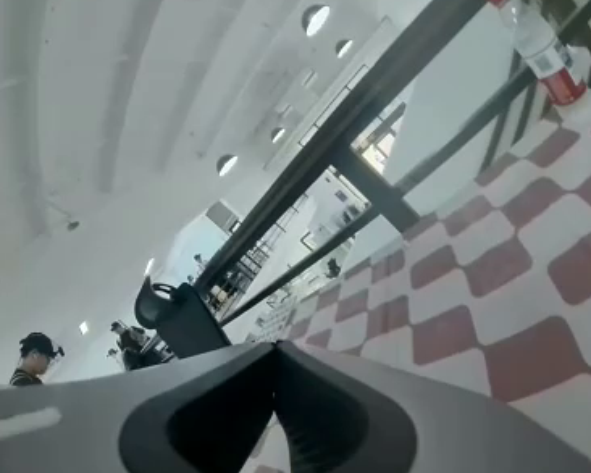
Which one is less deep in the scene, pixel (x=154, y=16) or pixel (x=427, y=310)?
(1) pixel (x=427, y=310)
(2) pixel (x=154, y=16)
1
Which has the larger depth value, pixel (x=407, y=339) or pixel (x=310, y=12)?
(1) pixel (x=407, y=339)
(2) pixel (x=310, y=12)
2
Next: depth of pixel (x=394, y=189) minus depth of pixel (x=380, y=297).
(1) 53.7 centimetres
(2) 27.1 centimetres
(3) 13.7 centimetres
3
